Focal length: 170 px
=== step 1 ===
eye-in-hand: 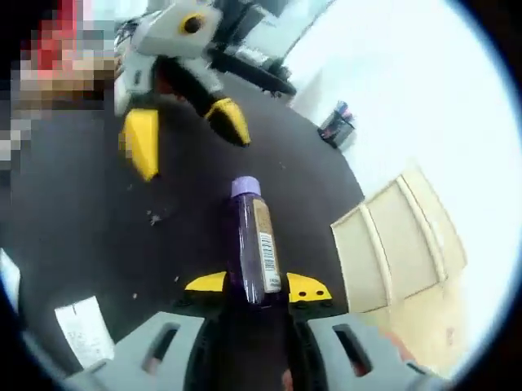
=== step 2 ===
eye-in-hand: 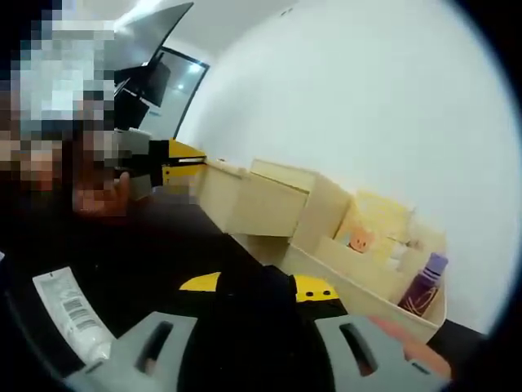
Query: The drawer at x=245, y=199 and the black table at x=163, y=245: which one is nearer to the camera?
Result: Closer: the drawer
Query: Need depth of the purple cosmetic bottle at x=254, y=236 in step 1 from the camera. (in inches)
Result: 4.5in or so.
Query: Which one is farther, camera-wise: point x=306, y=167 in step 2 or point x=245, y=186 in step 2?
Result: The more distant is point x=306, y=167 in step 2.
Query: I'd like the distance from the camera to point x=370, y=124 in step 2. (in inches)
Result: It's roughly 13.3in from the lens.
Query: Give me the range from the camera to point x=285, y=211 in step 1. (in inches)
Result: Maybe 7.8in.
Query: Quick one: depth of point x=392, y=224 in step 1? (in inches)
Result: I'd say 5.6in.
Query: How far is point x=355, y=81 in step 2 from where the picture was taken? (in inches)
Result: 14.7in or so.
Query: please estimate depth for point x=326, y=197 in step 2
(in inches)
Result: That's 8.9in.
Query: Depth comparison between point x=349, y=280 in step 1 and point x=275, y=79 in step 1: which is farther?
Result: The more distant is point x=275, y=79 in step 1.
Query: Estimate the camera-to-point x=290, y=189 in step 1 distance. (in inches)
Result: Close to 9.1in.
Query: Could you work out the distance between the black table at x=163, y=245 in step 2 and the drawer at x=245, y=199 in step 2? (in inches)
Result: That's roughly 5.1in.
